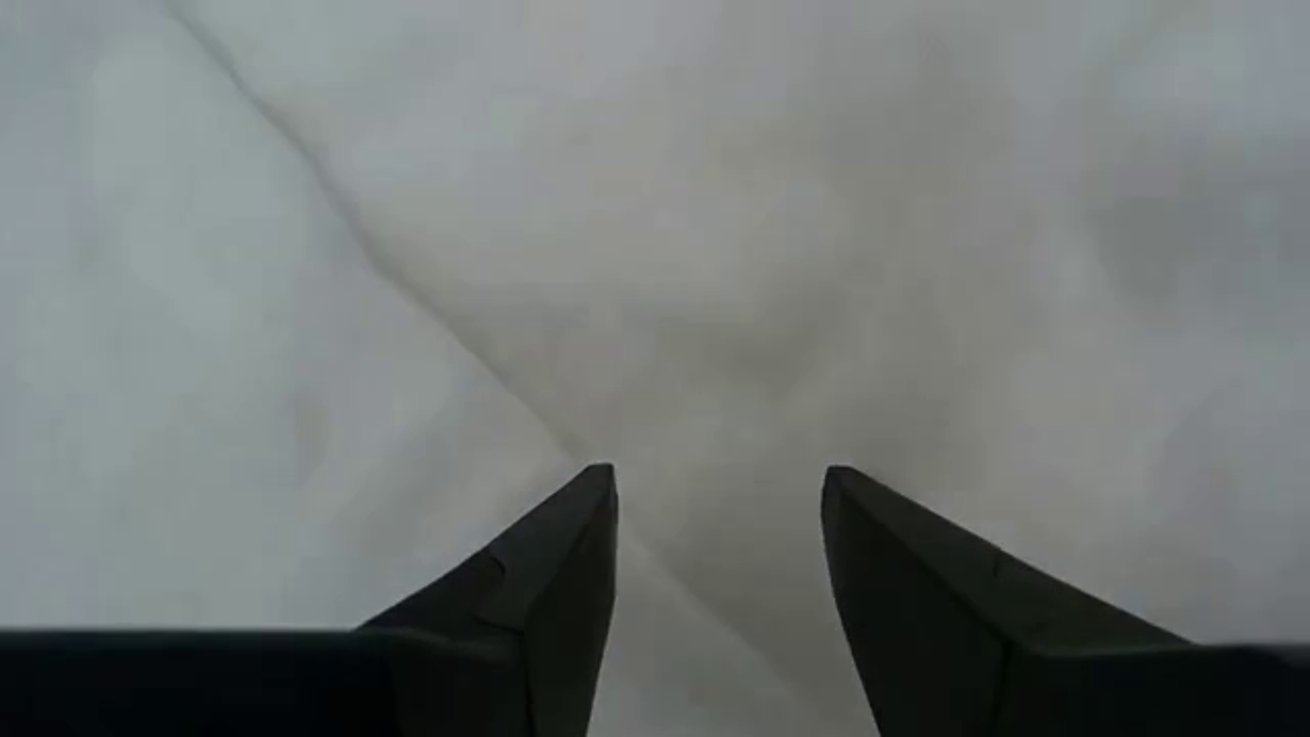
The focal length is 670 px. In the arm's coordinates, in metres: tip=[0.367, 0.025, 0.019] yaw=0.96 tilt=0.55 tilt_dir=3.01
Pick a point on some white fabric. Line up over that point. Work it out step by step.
White fabric: at (443, 246)
Where the gripper would land: (742, 479)
Error right in the image ≈ -0.069 m
Error up in the image ≈ 0.053 m
Image right, in the arm's axes = (cos(yaw), sin(yaw)) = (cos(0.96), sin(0.96)) = (0.574, 0.819)
Image up, in the arm's axes = (-sin(yaw), cos(yaw)) = (-0.819, 0.574)
Move = error right × image right + error up × image up = -0.069 × (0.574, 0.819) + 0.053 × (-0.819, 0.574) = (-0.083, -0.026) m
New position = tip + move = (0.367, 0.025) + (-0.083, -0.026) = (0.284, -0.001) m
Distance to move = √((-0.083)² + (-0.026)²) = 0.087 m
Lined up before moving (within 0.02 m)? 0.087 ≥ 0.02, so no
